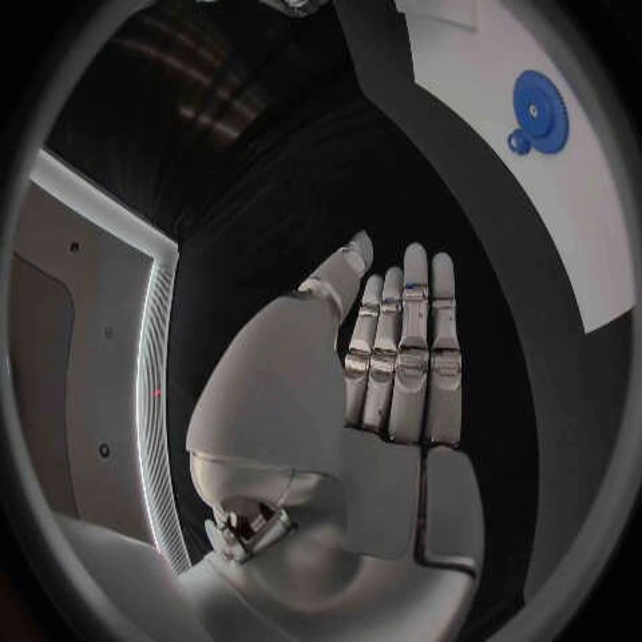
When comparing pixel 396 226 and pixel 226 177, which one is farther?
pixel 226 177

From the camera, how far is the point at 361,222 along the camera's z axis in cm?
65.9

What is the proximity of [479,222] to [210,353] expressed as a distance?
115.0 centimetres

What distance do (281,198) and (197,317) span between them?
773 mm

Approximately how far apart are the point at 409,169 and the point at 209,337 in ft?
3.934

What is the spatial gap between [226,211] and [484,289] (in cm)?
137.9

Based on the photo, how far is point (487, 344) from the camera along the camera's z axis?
397 mm

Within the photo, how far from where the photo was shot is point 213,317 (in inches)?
36.28

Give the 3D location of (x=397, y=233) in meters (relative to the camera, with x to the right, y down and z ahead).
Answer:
(0.267, -0.256, 0.597)

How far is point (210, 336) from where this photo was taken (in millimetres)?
911

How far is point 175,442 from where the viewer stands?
3.142ft

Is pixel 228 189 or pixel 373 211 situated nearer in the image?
pixel 373 211

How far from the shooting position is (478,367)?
1.270ft

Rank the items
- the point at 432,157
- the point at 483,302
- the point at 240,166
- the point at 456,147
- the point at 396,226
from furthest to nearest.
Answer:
the point at 240,166 → the point at 396,226 → the point at 483,302 → the point at 432,157 → the point at 456,147

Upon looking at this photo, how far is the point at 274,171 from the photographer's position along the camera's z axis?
2.969 feet

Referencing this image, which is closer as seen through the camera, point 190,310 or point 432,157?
point 432,157

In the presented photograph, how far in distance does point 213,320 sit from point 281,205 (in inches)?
24.50

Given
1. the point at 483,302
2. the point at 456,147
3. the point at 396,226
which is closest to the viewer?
the point at 456,147

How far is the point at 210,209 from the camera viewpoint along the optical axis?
114.0 cm

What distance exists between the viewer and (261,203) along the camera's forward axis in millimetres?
900

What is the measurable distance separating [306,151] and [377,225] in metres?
0.580

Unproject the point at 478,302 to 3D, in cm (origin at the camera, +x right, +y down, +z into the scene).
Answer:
(44.8, -4.5, 41.6)

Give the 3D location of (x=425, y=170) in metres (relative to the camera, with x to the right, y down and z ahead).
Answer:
(0.413, -0.491, 0.572)
